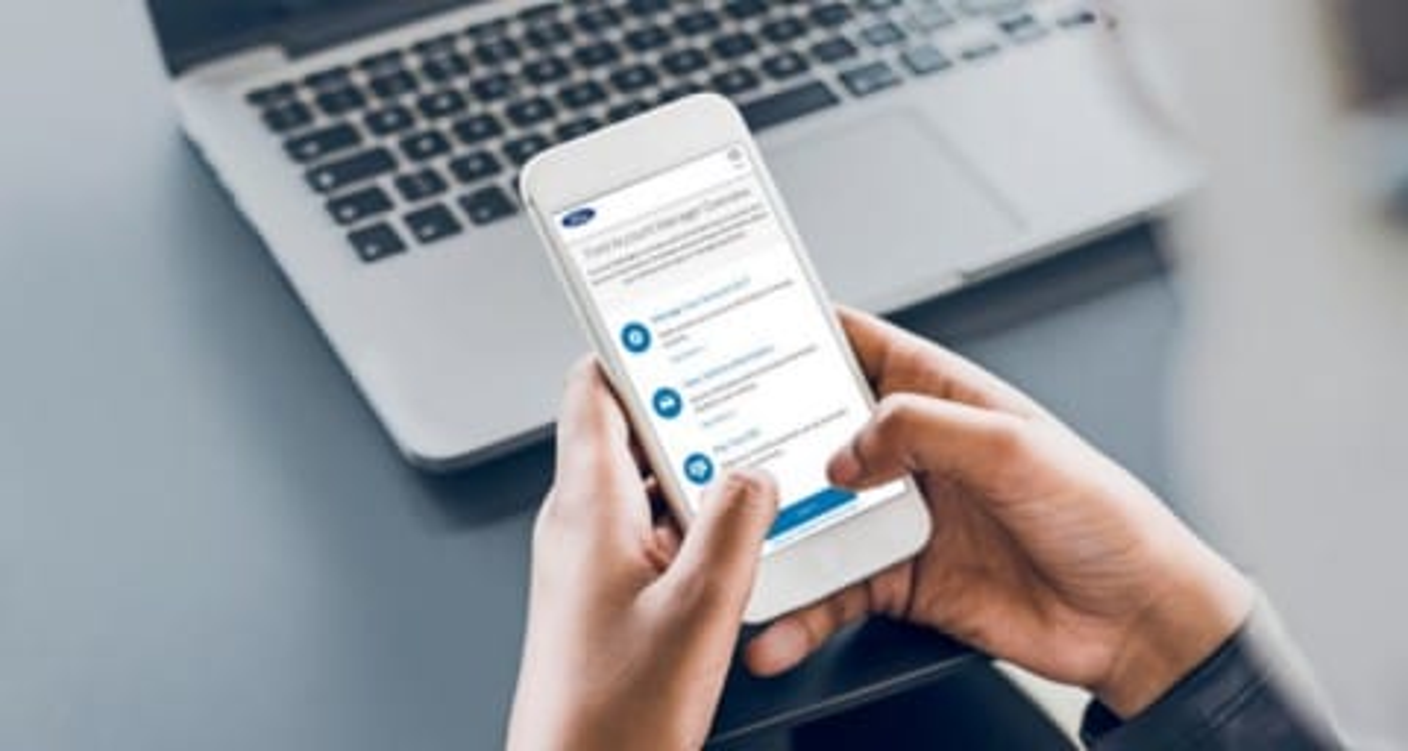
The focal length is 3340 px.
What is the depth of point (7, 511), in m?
0.916
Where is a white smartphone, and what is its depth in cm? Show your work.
Location: (720, 335)
Edges: (608, 130), (849, 582)
Size in pixels = sqrt((849 - 608)^2 + (582 - 130)^2) = 512 px
True size ≈ 13.0 cm
Depth = focal length * true size / size in pixels = 3340 * 13.0 / 512 = 84.8 cm
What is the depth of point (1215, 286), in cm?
48.9
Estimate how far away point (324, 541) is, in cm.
90.1
